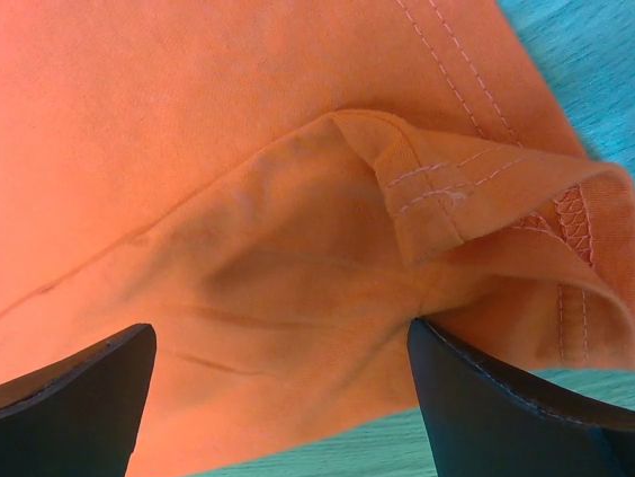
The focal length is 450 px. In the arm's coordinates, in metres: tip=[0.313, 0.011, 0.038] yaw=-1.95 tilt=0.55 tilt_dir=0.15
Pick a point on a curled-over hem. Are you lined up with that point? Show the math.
Curled-over hem: at (497, 213)
Going straight down, the gripper lands at: (291, 315)
Gap right in the image ≈ 0.060 m
Gap up in the image ≈ 0.047 m
Image right, in the arm's axes = (cos(yaw), sin(yaw)) = (cos(-1.95), sin(-1.95)) = (-0.370, -0.929)
Image up, in the arm's axes = (-sin(yaw), cos(yaw)) = (0.929, -0.370)
Move = gap right × image right + gap up × image up = 0.060 × (-0.370, -0.929) + 0.047 × (0.929, -0.370) = (0.021, -0.073) m
Goal = tip + move = (0.313, 0.011) + (0.021, -0.073) = (0.334, -0.062) m
Distance to move = √(0.021² + (-0.073)²) = 0.076 m
Lined up (within 0.02 m)? 0.076 ≥ 0.02, so no
